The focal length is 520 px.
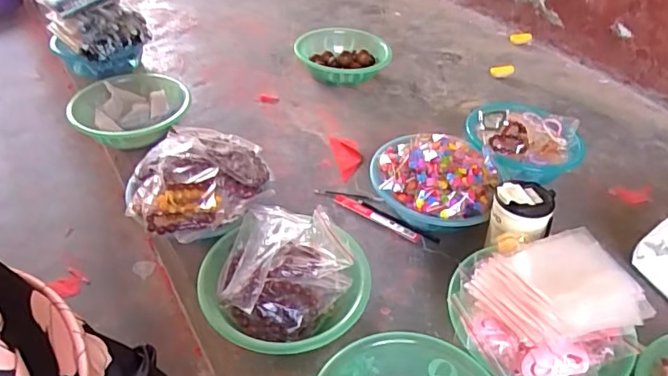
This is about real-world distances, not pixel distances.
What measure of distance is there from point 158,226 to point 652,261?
787mm

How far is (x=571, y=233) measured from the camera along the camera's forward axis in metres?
0.739

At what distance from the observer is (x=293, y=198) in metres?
1.000

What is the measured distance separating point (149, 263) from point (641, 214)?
0.971 m

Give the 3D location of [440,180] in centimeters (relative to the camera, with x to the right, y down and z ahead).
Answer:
(17.9, -1.3, 86.9)

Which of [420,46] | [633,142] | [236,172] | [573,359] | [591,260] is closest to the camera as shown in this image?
[573,359]

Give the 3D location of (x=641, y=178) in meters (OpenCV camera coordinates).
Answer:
(0.626, -0.019, 1.053)

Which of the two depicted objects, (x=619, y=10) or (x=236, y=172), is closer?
(x=236, y=172)

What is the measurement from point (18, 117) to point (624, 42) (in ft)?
5.655

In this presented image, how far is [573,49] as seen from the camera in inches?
56.74

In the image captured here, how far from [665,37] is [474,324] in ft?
3.220

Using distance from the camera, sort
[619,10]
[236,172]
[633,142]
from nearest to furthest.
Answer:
[236,172], [633,142], [619,10]

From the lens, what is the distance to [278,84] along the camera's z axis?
131.5 centimetres

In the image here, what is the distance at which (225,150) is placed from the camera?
0.867 metres

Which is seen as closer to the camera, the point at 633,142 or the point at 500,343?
the point at 500,343

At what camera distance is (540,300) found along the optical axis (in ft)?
2.032

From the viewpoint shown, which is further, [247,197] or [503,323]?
[247,197]

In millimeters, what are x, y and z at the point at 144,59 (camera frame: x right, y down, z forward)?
(-556, -379, 1519)

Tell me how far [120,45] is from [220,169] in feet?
2.225

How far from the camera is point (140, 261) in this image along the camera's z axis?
1.091 m

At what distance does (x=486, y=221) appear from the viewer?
83.7 centimetres

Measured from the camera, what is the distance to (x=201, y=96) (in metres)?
1.260

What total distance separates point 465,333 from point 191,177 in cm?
48.1
